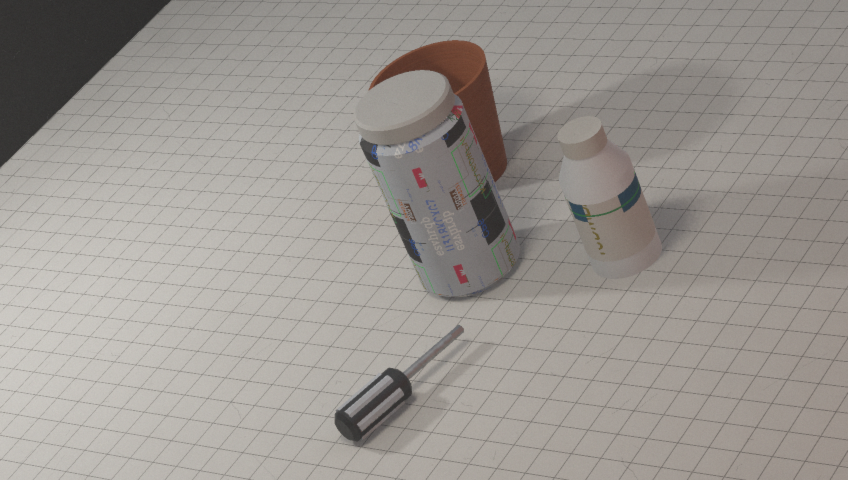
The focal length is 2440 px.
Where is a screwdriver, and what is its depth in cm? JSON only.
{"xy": [383, 395], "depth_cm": 157.3}
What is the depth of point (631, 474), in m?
1.46
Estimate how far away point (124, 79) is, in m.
2.11
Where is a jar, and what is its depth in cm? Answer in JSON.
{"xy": [436, 183], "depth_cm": 160.8}
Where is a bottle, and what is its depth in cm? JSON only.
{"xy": [606, 201], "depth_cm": 158.5}
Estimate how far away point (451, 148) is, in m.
1.60
